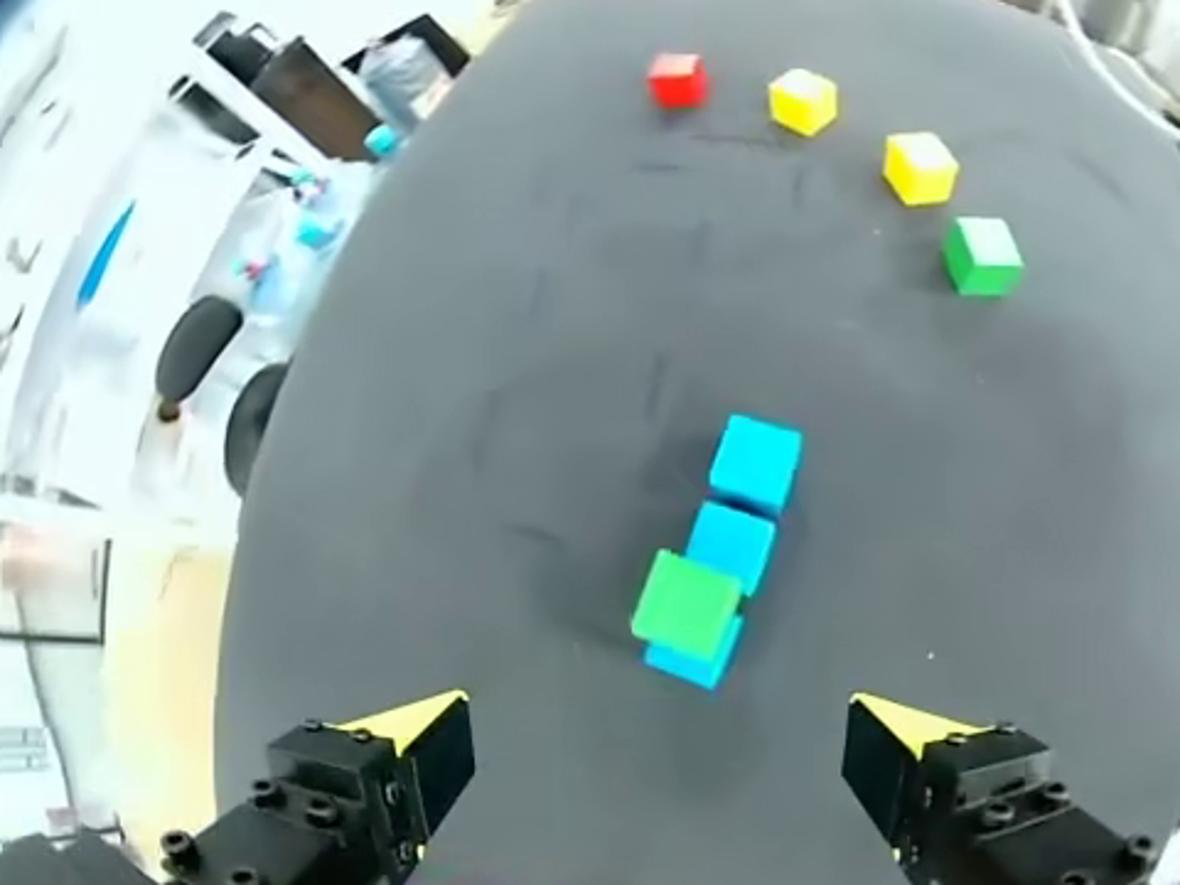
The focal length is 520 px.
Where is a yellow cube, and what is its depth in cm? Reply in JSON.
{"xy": [805, 102], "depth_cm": 22.6}
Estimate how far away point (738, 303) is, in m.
0.24
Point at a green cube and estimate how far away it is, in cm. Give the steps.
Pixel: (689, 601)
Opposite edges: (644, 590), (728, 625)
Size in pixels = √((728 - 644)² + (625 - 590)²) = 91 px
Physical size ≈ 3.0 cm
Depth = focal length · physical size / size in pixels = 520 · 3.0 / 91 = 17.1 cm
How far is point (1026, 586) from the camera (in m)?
0.19
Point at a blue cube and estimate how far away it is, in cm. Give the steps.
Pixel: (760, 453)
Opposite edges: (742, 505), (768, 422)
Size in pixels = √((768 - 742)² + (505 - 422)²) = 87 px
Physical size ≈ 3.5 cm
Depth = focal length · physical size / size in pixels = 520 · 3.5 / 87 = 20.9 cm
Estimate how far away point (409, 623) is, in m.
0.26
